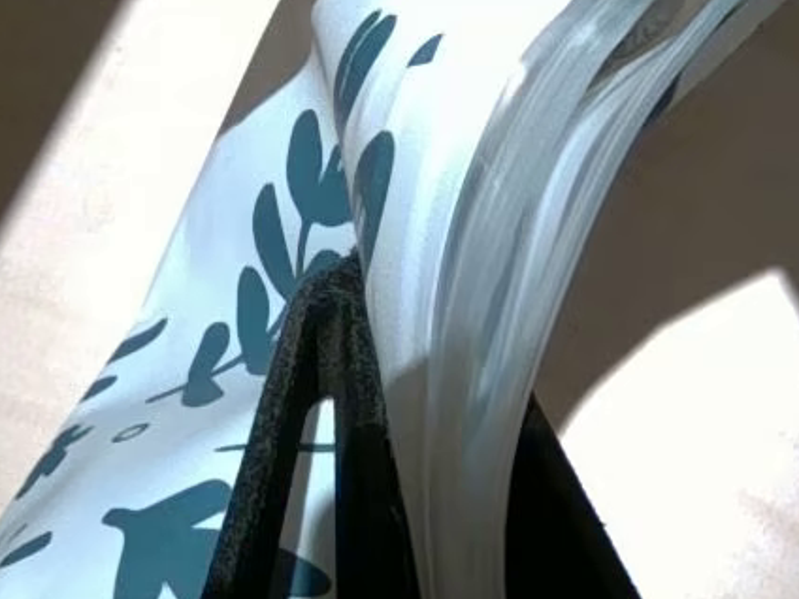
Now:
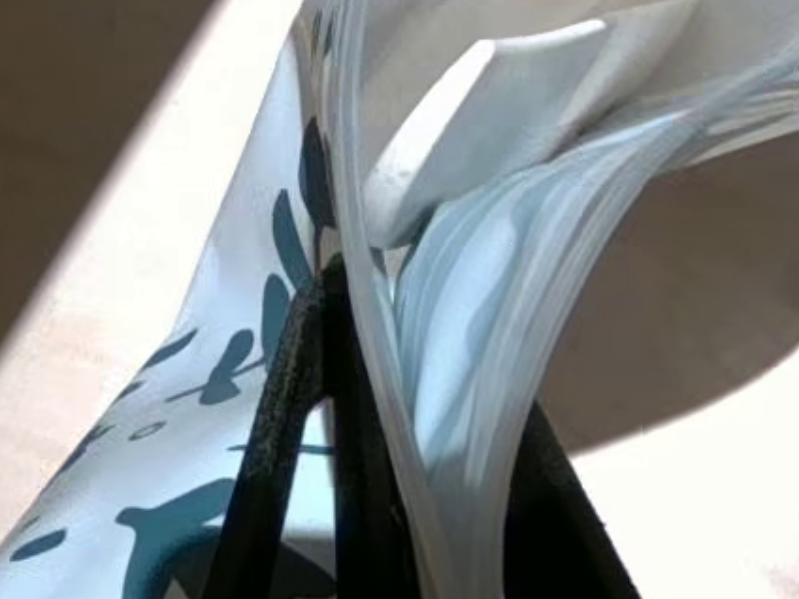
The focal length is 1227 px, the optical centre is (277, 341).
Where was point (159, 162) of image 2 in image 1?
[104, 111]
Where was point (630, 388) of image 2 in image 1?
[588, 311]
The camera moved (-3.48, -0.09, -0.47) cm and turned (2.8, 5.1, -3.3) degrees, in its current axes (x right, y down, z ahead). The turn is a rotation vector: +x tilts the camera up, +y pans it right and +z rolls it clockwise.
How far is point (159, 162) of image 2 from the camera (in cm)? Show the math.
Match in image 1: (104, 111)
Lens distortion: small
With the camera's turn undone = (104, 111) rotated by (-2.8, -5.1, 3.3) degrees = (5, 157)
Disparity in x = 5 - 159 = -154 px
Pixels from centre = 5 - 277 = -272 px
Depth = (focal length × move right - pixels from centre × move ahead) / disparity = (1227 × (-3.48) - (-272) × (-0.47)) / (-154) = (-4269.96 - 127.84) / (-154) = -4397.8 / (-154) = 28.6 cm
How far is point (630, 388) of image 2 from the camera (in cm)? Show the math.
Match in image 1: (588, 311)
Lens distortion: small
With the camera's turn undone = (588, 311) rotated by (-2.8, -5.1, 3.3) degrees = (474, 386)
Disparity in x = 474 - 630 = -156 px
Pixels from centre = 474 - 277 = 197 px
Depth = (focal length × move right - pixels from centre × move ahead) / disparity = (1227 × (-3.48) - 197 × (-0.47)) / (-156) = (-4269.96 - (-92.59)) / (-156) = -4177.37 / (-156) = 26.8 cm
